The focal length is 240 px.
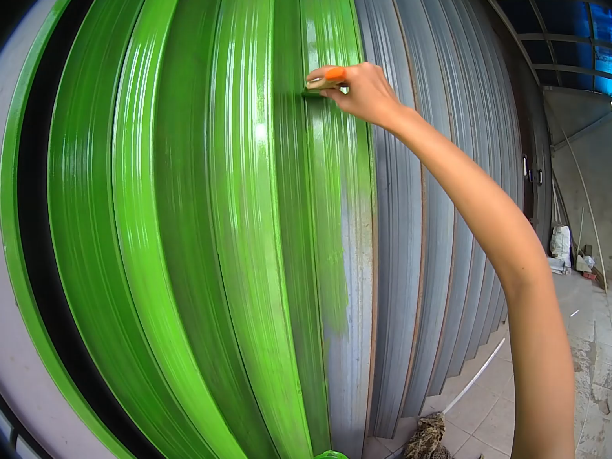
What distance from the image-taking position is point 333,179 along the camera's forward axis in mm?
400

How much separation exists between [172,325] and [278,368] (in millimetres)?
195

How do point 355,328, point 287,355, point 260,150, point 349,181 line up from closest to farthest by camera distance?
point 260,150 < point 287,355 < point 349,181 < point 355,328

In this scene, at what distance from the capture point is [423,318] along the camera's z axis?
616 millimetres

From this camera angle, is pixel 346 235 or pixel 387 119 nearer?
pixel 387 119

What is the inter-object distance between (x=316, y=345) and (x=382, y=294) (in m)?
0.201

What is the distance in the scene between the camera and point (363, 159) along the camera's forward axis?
392 mm

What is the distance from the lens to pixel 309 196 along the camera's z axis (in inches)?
15.92

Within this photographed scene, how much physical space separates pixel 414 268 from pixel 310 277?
0.246 metres

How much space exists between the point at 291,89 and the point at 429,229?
47.2cm

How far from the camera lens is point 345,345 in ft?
1.466

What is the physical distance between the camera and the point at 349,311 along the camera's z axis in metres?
0.437

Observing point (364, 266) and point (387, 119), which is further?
point (364, 266)

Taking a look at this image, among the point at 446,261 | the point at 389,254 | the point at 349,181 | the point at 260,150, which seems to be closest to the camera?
the point at 260,150

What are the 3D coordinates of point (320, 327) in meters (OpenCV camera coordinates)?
(0.026, 0.189, 0.440)

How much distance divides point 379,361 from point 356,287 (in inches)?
12.27

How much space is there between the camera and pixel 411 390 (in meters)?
0.662

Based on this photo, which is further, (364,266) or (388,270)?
(388,270)

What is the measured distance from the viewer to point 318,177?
40.0 centimetres

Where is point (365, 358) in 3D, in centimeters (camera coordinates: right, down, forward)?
(12.5, 27.6, 45.2)

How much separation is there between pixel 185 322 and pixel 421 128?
0.374 metres

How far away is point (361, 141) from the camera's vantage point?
0.387 m

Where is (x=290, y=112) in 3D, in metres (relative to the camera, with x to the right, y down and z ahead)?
(-0.026, -0.181, 0.343)
